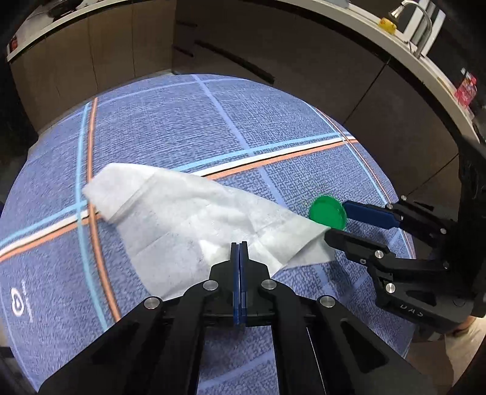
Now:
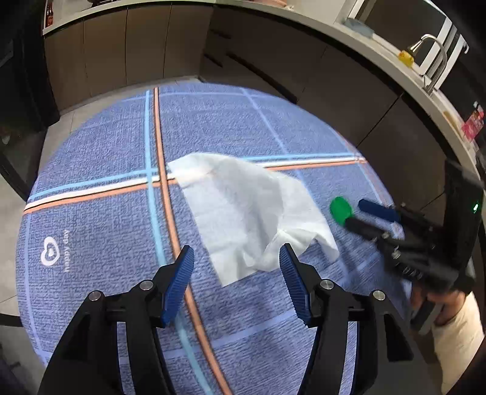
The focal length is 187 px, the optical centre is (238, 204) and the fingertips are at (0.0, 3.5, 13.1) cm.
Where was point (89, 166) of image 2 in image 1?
[31, 208]
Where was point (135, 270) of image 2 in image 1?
[79, 321]
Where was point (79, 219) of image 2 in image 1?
[29, 268]
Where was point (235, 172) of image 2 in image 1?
[164, 190]
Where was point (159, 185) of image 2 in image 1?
[88, 222]
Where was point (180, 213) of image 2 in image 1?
[109, 256]
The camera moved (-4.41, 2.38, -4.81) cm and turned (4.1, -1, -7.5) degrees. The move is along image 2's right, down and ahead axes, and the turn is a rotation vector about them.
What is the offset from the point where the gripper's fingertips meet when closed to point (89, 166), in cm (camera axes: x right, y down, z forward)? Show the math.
Match in image 1: (31, 208)
Lens distortion: too large to triangulate
Depth by eye ≈ 14.7 cm
Right of the camera ≈ -15.6 cm
Down from the camera ≈ -3.9 cm
From the fingertips = (right, down, depth) - fingertips = (-15.6, -3.9, 14.7) - (0.0, 3.5, 13.1) = (-15.6, -7.4, 1.6) cm
Would the fingertips close on that exact spot? no
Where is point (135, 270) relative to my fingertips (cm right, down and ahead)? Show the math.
Match in image 1: (79, 321)
Lens distortion: too large to triangulate
Depth by eye ≈ 11.9 cm
Right of the camera ≈ -7.8 cm
Down from the camera ≈ 5.0 cm
From the fingertips = (right, down, depth) - fingertips = (-7.8, 5.0, 11.9) - (0.0, 3.5, 13.1) = (-7.8, 1.5, -1.2) cm
Would the fingertips close on that exact spot? no
